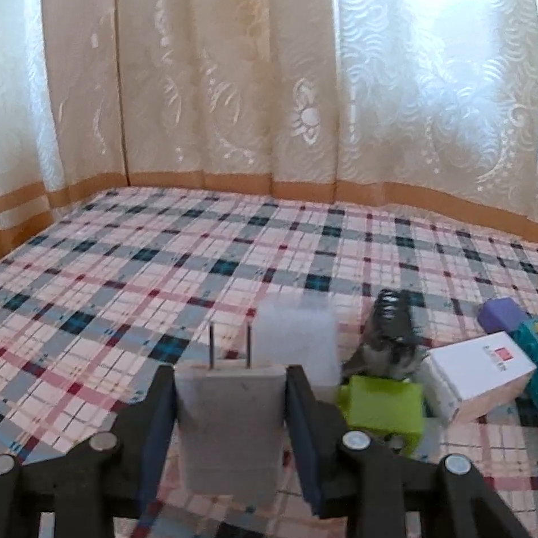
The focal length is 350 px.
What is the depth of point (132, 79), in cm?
40.5
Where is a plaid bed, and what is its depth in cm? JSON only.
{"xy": [125, 297], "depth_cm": 27.7}
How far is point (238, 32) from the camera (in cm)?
33.9
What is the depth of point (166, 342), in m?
0.232
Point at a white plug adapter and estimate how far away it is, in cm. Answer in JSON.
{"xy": [230, 425], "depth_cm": 10.7}
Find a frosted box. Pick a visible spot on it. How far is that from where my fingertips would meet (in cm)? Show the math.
Where the fingertips would meet: at (228, 378), depth ≈ 13.1 cm
Frosted box: at (299, 340), depth ≈ 19.5 cm
Ahead = object depth − fingertip depth = 19.5 − 13.1 = 6.4 cm
Right of the fingertips ≈ 4.0 cm
Down from the fingertips ≈ -0.5 cm
Straight-line distance = √(ahead² + right² + down²) = √(6.4² + 4.0² + (-0.5)²) = 7.6 cm
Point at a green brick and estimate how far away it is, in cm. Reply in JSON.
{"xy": [384, 403], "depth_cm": 14.6}
